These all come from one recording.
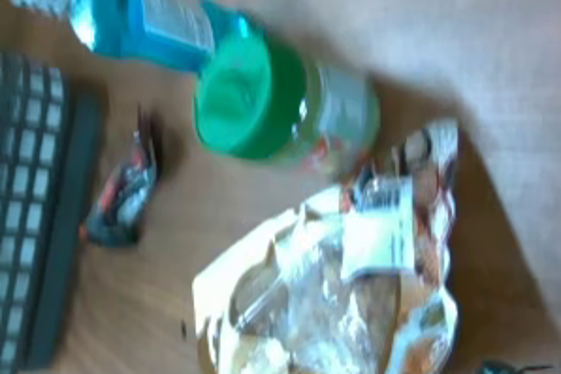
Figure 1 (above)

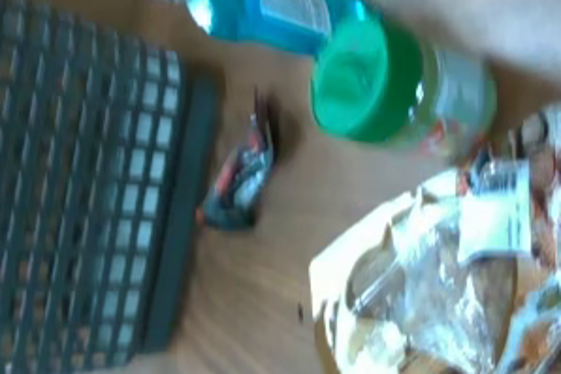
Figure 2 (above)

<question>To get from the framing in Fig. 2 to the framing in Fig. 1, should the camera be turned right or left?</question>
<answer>right</answer>
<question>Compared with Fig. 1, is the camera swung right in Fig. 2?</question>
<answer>no</answer>
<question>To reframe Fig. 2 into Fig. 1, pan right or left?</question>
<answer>right</answer>
